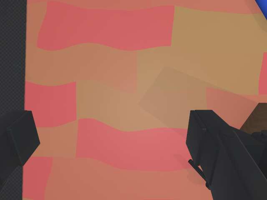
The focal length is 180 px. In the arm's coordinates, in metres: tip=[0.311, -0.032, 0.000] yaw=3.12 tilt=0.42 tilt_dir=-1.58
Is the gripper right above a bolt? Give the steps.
Bolt: at (199, 172)
Spot straight below the gripper: (120, 116)
Offset right in the image ≈ 0.068 m
Offset up in the image ≈ -0.048 m
Image right, in the arm's axes = (cos(yaw), sin(yaw)) = (cos(3.12), sin(3.12)) = (-1.000, 0.022)
Image up, in the arm's axes = (-sin(yaw), cos(yaw)) = (-0.022, -1.000)
Move = offset right × image right + offset up × image up = 0.068 × (-1.000, 0.022) + (-0.048) × (-0.022, -1.000) = (-0.067, 0.049) m
Goal = tip + move = (0.311, -0.032) + (-0.067, 0.049) = (0.244, 0.017) m
Length of the move = √((-0.067)² + 0.049²) = 0.083 m
Lined up (within 0.02 m)? 0.083 ≥ 0.02, so no
